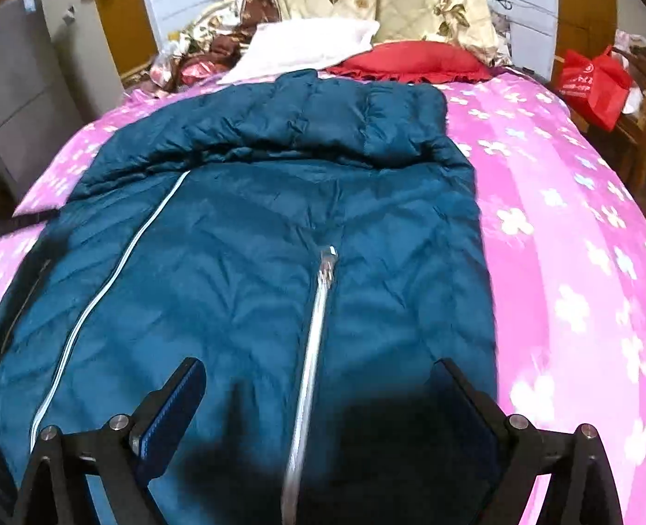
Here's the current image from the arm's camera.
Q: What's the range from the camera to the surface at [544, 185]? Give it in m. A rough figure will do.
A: About 0.26 meters.
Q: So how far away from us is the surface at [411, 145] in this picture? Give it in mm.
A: It's roughly 235 millimeters from the lens.
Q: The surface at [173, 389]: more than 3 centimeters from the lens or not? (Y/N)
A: Y
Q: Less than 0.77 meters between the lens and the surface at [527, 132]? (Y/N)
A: Y
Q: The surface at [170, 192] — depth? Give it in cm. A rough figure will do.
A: It's about 25 centimeters away.
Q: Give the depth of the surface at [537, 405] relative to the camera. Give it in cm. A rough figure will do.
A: Looks like 12 centimeters.
